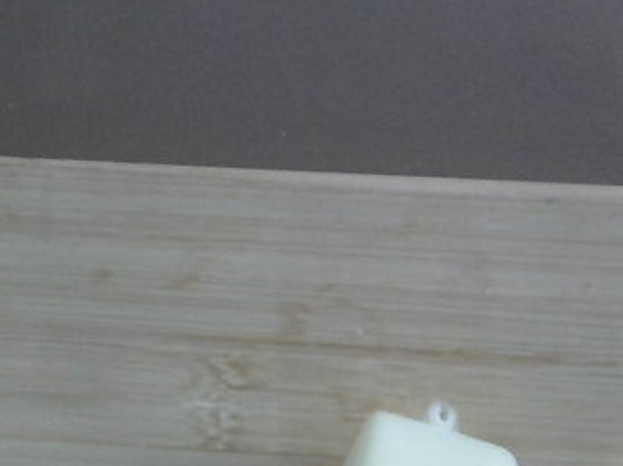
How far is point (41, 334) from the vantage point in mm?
186

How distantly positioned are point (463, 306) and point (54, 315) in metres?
0.091

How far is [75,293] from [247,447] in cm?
5.1

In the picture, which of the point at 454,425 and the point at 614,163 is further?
the point at 614,163

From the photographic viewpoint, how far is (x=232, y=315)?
183 millimetres

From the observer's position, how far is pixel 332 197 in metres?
0.182

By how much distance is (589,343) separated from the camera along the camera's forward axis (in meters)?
0.179

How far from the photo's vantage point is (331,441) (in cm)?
18.2

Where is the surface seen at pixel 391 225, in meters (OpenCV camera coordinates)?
(0.018, -0.002, 0.181)

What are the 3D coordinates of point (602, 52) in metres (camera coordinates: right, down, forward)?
(0.069, -0.043, 0.197)

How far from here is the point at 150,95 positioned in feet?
0.665

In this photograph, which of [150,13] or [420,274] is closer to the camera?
[420,274]

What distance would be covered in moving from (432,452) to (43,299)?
0.092 metres

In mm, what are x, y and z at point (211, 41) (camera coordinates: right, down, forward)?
(-24, -46, 202)

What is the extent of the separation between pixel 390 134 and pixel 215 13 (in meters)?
0.051

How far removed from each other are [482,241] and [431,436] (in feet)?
0.145

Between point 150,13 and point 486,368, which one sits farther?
point 150,13

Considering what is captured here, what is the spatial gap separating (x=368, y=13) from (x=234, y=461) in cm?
10.9

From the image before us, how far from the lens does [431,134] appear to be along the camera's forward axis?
19.9 cm

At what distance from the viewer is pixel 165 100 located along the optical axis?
203mm

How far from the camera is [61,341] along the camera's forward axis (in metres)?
0.185
